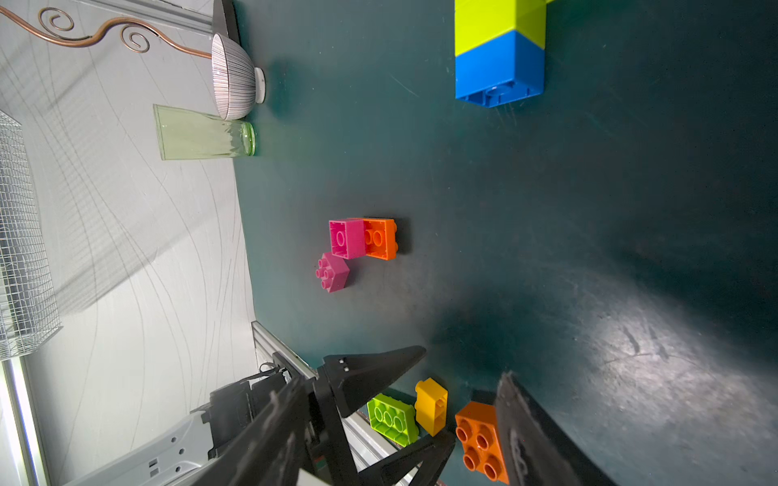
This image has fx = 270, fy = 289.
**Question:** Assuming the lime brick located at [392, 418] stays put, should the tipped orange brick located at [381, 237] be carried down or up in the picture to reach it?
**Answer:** Down.

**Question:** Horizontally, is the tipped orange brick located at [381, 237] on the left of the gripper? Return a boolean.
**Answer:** True

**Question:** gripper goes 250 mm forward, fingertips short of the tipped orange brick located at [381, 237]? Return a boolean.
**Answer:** False

